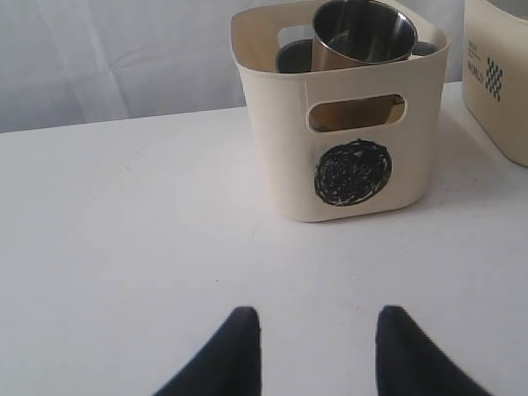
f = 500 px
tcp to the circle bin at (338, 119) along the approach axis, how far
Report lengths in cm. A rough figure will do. about 30 cm
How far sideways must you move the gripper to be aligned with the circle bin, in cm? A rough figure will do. right by 2 cm
